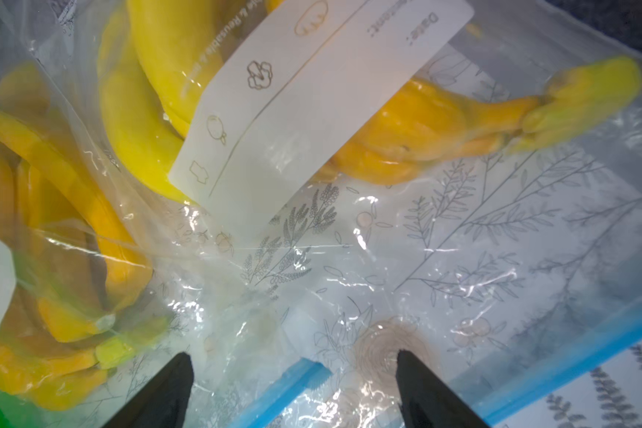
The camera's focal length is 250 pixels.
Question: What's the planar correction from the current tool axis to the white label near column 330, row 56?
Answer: Go 1.5 cm to the right and 9.9 cm up.

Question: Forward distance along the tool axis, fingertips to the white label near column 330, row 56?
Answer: I'd say 5.4 cm.

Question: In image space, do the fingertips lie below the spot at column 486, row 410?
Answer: No.

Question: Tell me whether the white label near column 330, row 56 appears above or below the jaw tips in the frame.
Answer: The white label near column 330, row 56 appears above the jaw tips in the frame.

